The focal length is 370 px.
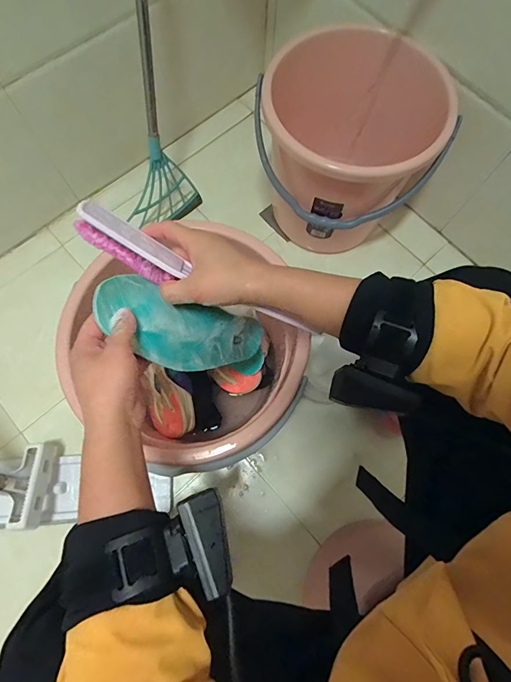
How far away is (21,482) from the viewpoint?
0.64m

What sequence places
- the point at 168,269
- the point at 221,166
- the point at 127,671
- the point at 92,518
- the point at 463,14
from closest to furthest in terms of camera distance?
the point at 127,671, the point at 92,518, the point at 168,269, the point at 463,14, the point at 221,166

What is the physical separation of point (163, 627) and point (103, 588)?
1.74 inches

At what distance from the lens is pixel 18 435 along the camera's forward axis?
74.0cm

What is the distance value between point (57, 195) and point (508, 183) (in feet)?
2.81

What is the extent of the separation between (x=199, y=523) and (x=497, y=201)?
0.76 meters

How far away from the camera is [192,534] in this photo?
26.6 cm

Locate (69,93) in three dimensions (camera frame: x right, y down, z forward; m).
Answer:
(-0.318, -0.422, 0.636)

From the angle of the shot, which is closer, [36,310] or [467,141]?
[467,141]

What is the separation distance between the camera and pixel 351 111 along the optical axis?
75.4 cm

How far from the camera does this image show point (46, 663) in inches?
10.12

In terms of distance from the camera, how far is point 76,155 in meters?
0.73

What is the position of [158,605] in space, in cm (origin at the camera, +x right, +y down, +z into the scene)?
(-6.1, 16.7, 23.6)

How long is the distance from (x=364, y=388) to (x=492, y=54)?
0.62m

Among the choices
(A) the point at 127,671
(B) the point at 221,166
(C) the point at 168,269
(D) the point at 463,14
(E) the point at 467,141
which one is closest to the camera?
(A) the point at 127,671

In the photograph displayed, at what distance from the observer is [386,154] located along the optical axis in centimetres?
78.4

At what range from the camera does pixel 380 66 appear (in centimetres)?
65.6

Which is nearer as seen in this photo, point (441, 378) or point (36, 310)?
point (441, 378)

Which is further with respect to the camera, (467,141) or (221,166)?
(221,166)

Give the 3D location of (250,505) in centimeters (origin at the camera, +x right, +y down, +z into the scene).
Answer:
(-0.9, 31.0, 70.3)

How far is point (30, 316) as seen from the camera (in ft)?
2.54

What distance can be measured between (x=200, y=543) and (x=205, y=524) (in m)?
0.01

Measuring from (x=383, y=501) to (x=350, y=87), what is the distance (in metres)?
0.73
